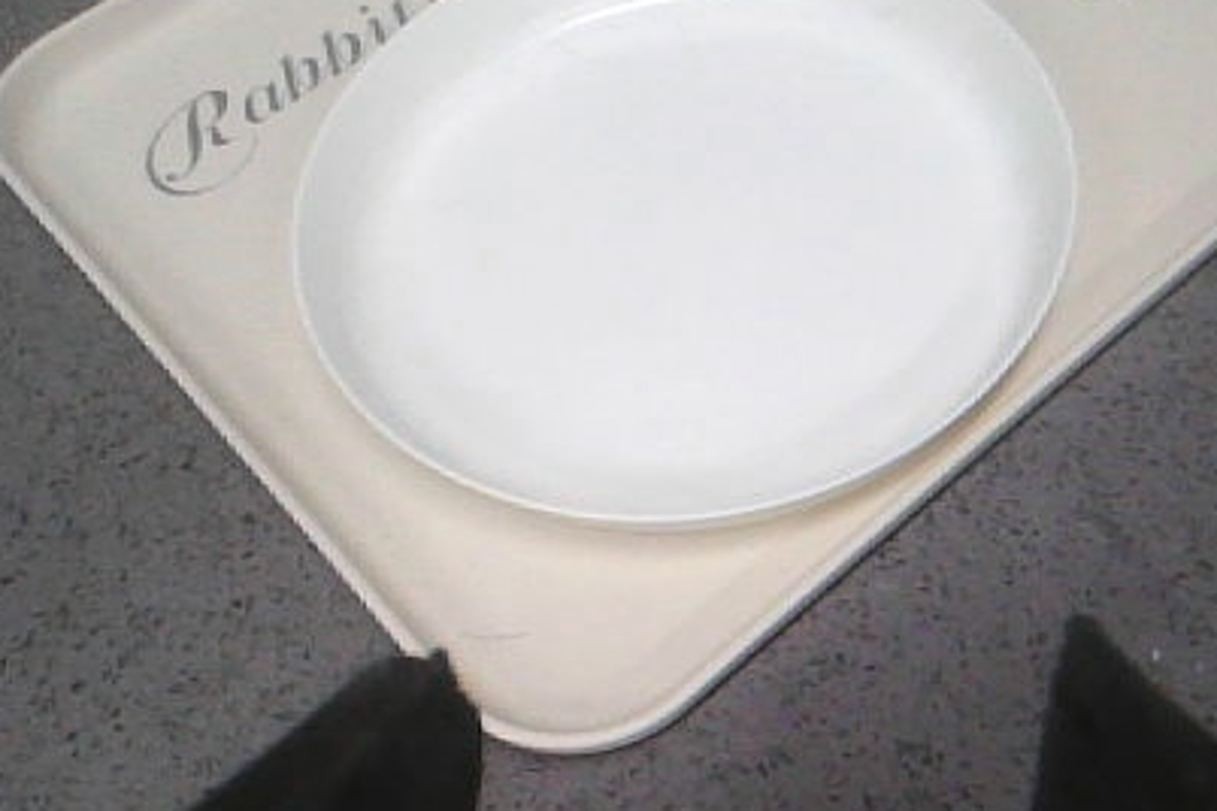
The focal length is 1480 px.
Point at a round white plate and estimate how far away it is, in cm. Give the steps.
Pixel: (688, 216)
Opposite edges: (298, 222), (1073, 222)
Size in pixels = 1073 - 298 = 775 px
Real size ≈ 18.2 cm
Distance from the camera = focal length * real size / size in pixels = 1480 * 18.2 / 775 = 34.8 cm
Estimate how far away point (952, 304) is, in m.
0.34
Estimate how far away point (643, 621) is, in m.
0.31
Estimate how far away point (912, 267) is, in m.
0.35
